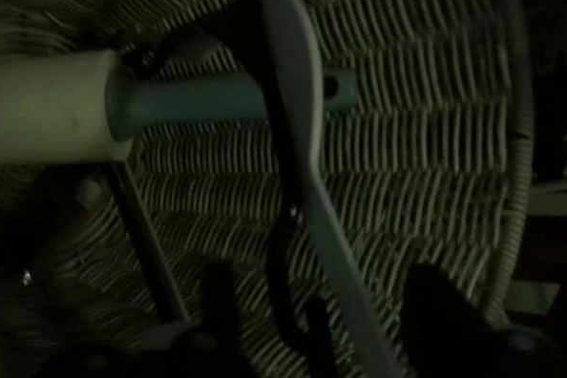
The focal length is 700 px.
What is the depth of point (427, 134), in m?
0.353
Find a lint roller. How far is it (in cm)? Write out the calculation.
Pixel: (53, 109)
Endpoints: (93, 52), (100, 161)
Size in the image = √((100 − 93)² + (161 − 52)²) = 109 px
Physical size ≈ 6.0 cm
Depth = focal length × physical size / size in the image = 700 × 6.0 / 109 = 38.5 cm
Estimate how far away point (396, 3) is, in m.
0.344
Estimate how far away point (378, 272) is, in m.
0.355
